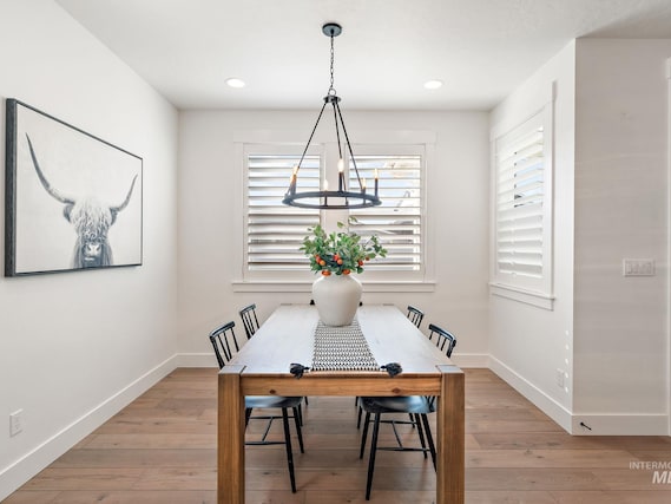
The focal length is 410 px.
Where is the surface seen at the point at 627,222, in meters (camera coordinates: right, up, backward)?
(2.00, 0.20, -2.76)

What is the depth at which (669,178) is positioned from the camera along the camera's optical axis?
8.93ft

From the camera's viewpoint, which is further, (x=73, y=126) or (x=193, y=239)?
(x=193, y=239)

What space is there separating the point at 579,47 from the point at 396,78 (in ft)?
4.33

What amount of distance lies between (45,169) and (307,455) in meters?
2.24

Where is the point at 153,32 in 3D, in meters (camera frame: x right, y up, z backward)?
(-1.21, 1.46, -2.71)

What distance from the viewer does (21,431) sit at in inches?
84.7

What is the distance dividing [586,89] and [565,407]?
221cm

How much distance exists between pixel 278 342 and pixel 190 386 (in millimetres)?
1821

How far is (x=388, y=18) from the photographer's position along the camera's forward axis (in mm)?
2524

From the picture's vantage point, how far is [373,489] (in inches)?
83.6

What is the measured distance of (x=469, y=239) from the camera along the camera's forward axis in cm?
426

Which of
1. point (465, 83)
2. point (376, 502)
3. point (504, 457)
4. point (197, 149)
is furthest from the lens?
point (197, 149)

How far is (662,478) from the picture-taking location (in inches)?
88.3

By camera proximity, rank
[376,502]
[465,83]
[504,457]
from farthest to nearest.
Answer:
[465,83], [504,457], [376,502]

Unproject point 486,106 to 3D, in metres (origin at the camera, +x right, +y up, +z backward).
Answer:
(1.53, 1.47, -4.10)

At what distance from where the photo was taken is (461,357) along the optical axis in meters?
4.26

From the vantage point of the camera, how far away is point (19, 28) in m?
2.13

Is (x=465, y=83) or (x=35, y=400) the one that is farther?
(x=465, y=83)

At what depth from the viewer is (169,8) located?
2430 millimetres

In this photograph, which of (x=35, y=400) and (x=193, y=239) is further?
(x=193, y=239)

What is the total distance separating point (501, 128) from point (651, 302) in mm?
2021

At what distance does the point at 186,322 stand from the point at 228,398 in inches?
109
